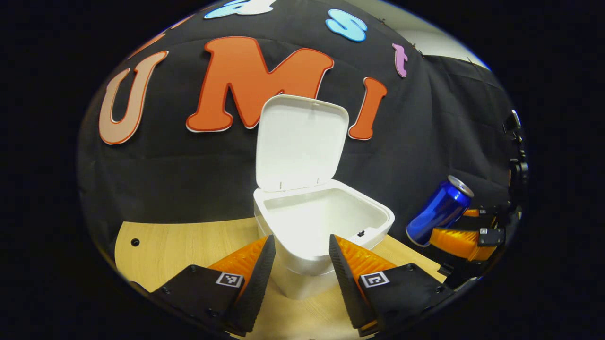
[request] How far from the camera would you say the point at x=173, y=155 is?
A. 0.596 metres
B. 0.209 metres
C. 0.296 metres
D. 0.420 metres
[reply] C.
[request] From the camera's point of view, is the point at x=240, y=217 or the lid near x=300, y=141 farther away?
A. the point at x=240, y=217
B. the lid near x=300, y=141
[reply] A.
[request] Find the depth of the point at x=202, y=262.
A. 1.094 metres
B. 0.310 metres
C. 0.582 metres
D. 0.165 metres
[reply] B.
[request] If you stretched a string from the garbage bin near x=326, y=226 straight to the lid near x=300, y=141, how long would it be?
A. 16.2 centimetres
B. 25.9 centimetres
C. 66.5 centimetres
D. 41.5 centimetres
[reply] B.
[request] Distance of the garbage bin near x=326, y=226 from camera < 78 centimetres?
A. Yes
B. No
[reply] A.
